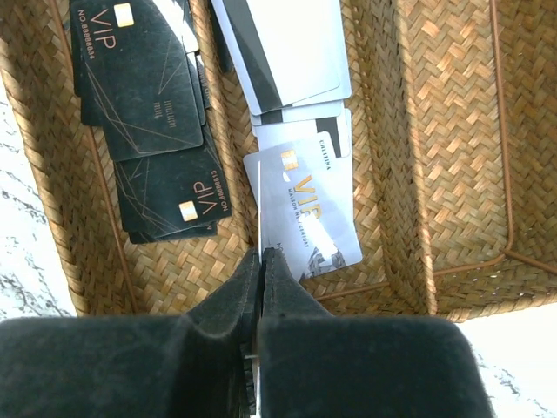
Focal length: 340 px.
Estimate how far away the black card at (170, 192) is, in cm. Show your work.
Actual span ≈ 4.6 cm
Edges: (159, 154), (181, 229)
Span in pixels = sqrt((181 - 159)^2 + (229 - 154)^2) = 78 px
Distance = focal length * actual span / span in pixels = 340 * 4.6 / 78 = 20.1 cm
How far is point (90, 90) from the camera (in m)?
0.19
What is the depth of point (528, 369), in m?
0.24
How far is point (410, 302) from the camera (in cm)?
18.8
